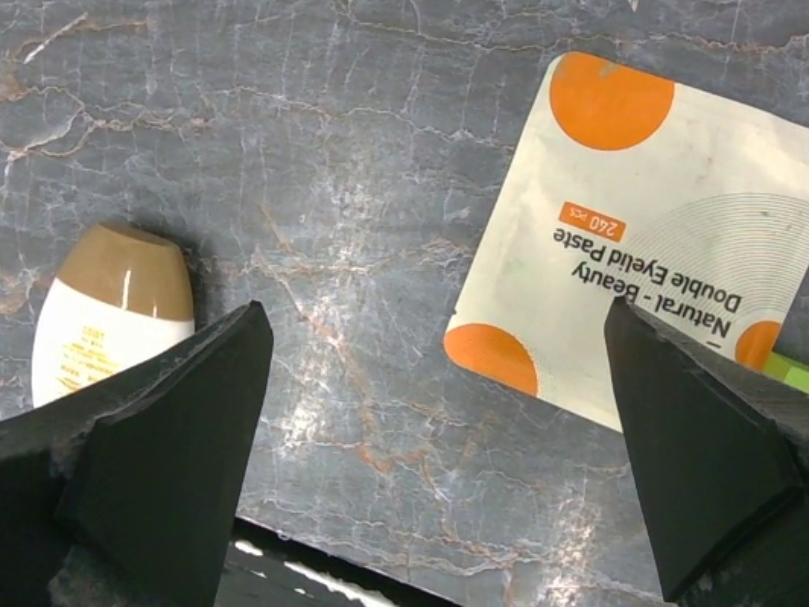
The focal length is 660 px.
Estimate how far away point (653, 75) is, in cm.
21.4
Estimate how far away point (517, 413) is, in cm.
22.7
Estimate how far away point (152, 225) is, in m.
0.254
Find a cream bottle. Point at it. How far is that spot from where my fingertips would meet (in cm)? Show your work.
Where the fingertips would meet: at (436, 318), depth: about 15.0 cm
Cream bottle: at (117, 303), depth: about 23.0 cm
Ahead = object depth - fingertip depth = 23.0 - 15.0 = 8.0 cm
Right of the fingertips: about -11.3 cm
Down from the fingertips: about 0.4 cm
Straight-line distance = sqrt(ahead^2 + right^2 + down^2) = sqrt(8.0^2 + (-11.3)^2 + 0.4^2) = 13.9 cm
